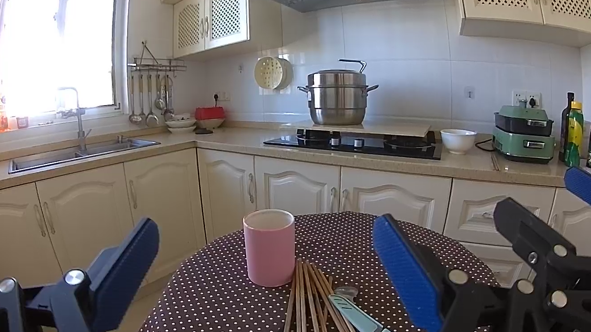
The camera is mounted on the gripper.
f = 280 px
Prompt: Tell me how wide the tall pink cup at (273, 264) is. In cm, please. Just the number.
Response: 7.8

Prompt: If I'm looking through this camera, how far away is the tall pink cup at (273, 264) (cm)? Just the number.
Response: 39.7

